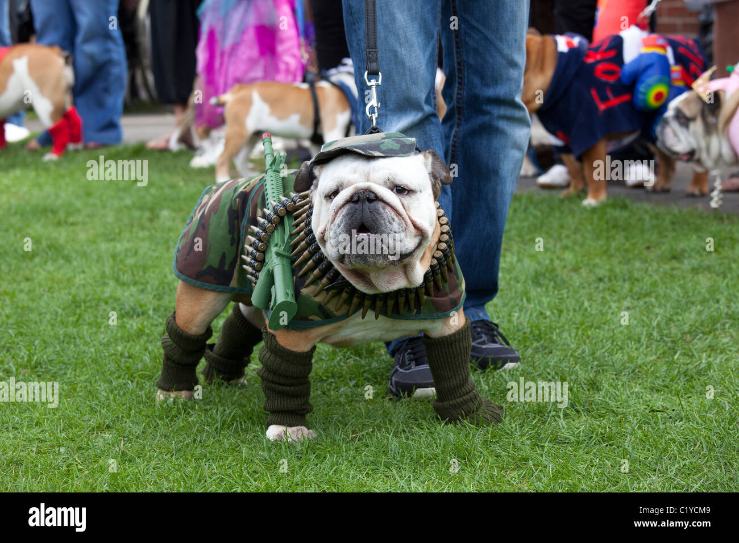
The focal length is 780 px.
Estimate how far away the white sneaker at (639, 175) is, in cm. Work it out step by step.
Edge pixels: (623, 176), (655, 176)
Real size across the view ≈ 22.0 cm
Apparent size = 655 - 623 = 32 px
Depth = focal length · real size / apparent size = 780 · 22.0 / 32 = 536.2 cm
